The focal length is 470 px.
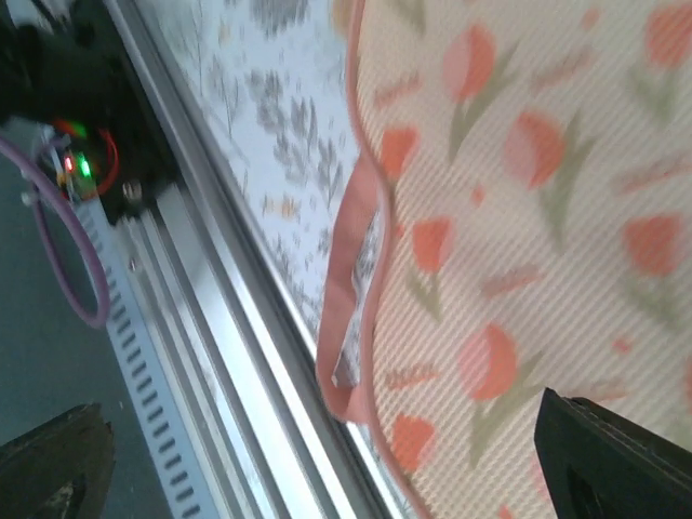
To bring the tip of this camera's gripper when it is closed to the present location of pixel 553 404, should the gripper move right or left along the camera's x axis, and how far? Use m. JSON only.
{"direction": "right", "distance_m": 0.046}

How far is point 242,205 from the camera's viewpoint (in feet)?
0.94

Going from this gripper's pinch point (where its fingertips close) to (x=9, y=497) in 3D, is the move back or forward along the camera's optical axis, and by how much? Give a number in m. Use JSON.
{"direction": "back", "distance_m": 0.030}

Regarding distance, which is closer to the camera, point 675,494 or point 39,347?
point 675,494

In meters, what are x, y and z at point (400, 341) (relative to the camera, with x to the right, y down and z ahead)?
(0.023, 0.034, 0.196)

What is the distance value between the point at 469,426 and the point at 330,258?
105 millimetres

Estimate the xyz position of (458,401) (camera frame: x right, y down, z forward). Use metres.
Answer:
(0.044, 0.056, 0.184)

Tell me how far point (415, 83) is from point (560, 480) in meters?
0.16

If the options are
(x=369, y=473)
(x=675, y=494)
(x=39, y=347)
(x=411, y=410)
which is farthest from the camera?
(x=39, y=347)

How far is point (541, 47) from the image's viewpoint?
18.3 centimetres

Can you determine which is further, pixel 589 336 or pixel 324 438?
pixel 324 438

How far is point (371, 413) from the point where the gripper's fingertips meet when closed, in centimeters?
10.7

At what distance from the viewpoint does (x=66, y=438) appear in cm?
7.9

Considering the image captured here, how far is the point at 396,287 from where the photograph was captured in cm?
20.0

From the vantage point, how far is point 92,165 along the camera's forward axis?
1.073 feet

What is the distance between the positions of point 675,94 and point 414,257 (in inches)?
4.17

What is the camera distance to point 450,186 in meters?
0.19

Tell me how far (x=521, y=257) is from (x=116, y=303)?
279 millimetres

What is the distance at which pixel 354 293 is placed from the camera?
0.791ft

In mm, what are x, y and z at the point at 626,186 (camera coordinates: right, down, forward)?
(98, -26, 166)

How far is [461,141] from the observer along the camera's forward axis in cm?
19.4

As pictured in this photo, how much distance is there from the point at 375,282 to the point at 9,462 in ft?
0.50

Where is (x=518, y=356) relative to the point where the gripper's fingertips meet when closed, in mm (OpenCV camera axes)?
(67, 2, 82)

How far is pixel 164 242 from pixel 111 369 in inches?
4.07

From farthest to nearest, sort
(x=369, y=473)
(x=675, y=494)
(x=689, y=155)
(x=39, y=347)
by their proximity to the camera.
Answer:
(x=39, y=347) > (x=369, y=473) > (x=689, y=155) > (x=675, y=494)

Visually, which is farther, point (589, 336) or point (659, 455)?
point (589, 336)

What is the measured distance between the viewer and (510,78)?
18.7 centimetres
